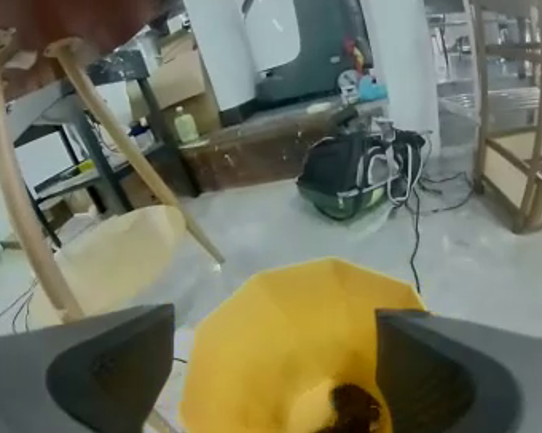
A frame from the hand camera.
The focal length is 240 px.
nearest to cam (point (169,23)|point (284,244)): Point (284,244)
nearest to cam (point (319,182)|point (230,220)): Point (319,182)
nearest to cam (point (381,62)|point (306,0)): Point (381,62)
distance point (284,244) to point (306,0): 126.2 cm
